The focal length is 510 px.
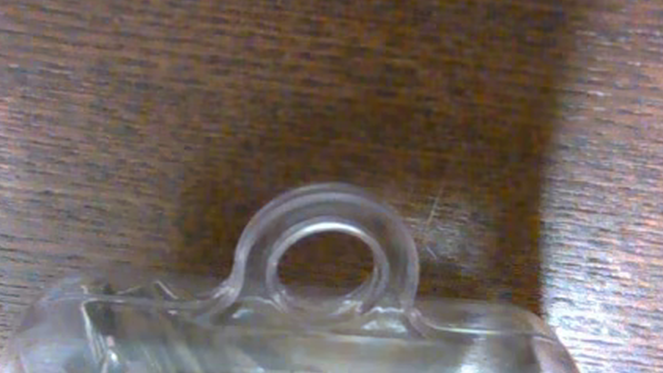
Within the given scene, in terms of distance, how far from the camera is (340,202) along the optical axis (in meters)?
0.076

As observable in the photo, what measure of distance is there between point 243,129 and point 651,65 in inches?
2.20

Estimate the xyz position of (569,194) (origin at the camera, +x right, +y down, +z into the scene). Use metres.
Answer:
(0.036, 0.001, 0.079)

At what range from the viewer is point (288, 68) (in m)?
0.069

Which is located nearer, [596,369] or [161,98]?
[161,98]

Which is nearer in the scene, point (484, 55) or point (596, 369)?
point (484, 55)

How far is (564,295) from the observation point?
0.086m

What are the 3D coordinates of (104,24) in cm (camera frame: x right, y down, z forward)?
(-3.0, -2.1, 6.6)

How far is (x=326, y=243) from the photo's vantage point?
79mm

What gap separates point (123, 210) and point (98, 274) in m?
0.013

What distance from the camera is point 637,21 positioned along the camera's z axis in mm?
69

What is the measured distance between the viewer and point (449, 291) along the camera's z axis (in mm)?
84

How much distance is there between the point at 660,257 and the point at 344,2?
2.52 inches

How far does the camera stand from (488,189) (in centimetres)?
7.7

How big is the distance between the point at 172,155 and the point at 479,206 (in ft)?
0.152

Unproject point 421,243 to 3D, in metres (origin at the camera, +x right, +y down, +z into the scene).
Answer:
(0.014, 0.009, 0.081)

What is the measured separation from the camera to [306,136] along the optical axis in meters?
0.073

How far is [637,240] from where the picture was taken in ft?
0.269

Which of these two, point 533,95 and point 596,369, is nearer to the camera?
point 533,95

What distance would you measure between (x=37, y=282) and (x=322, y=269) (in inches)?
1.88

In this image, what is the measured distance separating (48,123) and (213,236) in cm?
2.9
